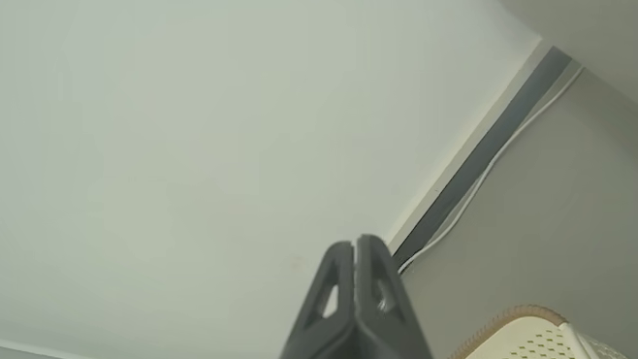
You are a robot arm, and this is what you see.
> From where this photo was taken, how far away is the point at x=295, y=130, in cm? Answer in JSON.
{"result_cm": 78.2}
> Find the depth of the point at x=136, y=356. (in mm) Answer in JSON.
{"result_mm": 1020}
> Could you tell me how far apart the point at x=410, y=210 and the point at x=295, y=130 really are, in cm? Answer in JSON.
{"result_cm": 27.9}
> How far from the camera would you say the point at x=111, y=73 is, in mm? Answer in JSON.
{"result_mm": 700}
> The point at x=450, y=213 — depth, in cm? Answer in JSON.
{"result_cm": 89.7}
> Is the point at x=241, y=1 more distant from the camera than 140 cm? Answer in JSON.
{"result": false}
